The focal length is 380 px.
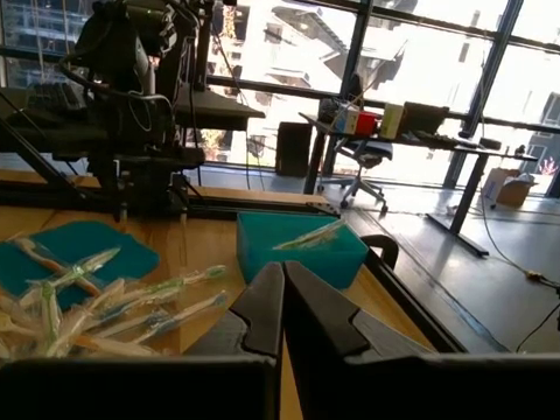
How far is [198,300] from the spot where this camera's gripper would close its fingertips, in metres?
0.401

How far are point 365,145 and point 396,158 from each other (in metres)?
0.813

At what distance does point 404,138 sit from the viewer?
2.467 meters

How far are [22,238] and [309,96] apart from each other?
130.19 inches

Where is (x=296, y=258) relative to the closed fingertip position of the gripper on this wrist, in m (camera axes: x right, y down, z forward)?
(0.021, 0.049, 0.424)

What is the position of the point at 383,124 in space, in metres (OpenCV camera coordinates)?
(0.653, -0.547, 2.464)

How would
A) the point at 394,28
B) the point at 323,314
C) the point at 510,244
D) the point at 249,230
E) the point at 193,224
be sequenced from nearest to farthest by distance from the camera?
the point at 323,314 → the point at 249,230 → the point at 193,224 → the point at 510,244 → the point at 394,28

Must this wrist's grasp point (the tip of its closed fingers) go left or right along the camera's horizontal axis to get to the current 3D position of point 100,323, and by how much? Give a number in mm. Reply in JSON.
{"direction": "left", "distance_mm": 196}

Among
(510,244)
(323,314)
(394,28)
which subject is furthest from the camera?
(394,28)

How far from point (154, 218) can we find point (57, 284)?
26.2 cm

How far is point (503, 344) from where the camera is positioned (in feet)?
6.417

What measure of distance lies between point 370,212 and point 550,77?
257.1 centimetres

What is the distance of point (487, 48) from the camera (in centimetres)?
382.1

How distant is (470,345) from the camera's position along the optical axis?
1.903 m

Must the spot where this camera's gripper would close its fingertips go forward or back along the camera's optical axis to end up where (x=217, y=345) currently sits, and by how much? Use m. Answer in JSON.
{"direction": "back", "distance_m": 0.050}

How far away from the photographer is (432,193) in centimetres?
408.4

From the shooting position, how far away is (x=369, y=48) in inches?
139.91

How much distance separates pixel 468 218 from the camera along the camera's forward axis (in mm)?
3637

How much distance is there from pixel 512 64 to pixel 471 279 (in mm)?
2625

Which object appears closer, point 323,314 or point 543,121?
point 323,314

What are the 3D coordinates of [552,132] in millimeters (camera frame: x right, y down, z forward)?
(3011, -862, 4401)

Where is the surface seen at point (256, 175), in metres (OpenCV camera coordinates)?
(-0.231, -0.324, 3.561)

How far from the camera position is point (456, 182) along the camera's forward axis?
166.36 inches

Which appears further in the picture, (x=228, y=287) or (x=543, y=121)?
(x=543, y=121)

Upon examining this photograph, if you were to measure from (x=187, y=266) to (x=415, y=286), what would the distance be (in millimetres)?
2075

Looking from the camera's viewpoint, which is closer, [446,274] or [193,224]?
[193,224]

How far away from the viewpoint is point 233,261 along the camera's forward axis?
1.938ft
